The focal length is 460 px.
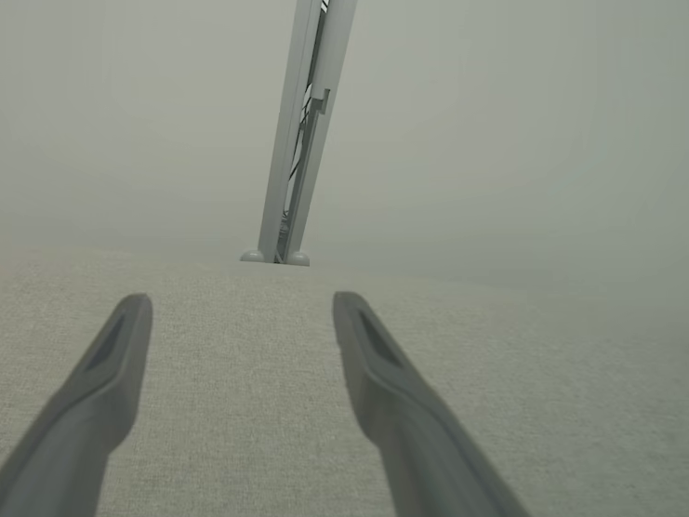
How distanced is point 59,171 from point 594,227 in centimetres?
87.9

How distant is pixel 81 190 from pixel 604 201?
33.31 inches

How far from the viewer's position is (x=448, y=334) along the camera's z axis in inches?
15.52

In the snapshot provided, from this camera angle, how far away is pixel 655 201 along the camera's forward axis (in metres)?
0.856

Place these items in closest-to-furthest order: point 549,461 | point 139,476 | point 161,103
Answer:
point 139,476, point 549,461, point 161,103

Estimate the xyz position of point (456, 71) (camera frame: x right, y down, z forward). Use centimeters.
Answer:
(15.4, -26.6, 69.5)

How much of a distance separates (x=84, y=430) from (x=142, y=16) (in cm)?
64.0

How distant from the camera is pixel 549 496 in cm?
26.3

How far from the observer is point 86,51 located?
1.833ft

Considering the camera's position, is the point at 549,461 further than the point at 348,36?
No

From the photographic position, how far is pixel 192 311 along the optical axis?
33.8 centimetres

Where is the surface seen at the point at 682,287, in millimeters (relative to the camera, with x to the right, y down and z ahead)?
(618, 56, 958)

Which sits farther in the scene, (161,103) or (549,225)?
(549,225)

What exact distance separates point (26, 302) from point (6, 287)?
0.107 ft

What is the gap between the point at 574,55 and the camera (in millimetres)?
716

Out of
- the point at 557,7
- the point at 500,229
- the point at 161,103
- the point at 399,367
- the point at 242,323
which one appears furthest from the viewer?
the point at 500,229

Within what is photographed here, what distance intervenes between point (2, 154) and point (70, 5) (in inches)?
9.45

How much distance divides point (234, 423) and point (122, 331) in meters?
0.182

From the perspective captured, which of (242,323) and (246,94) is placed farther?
(246,94)

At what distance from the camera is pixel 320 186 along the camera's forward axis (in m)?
0.739

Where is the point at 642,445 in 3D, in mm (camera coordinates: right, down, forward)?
(188, 121, 323)

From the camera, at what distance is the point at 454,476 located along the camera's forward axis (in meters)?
0.064

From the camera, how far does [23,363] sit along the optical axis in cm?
24.5
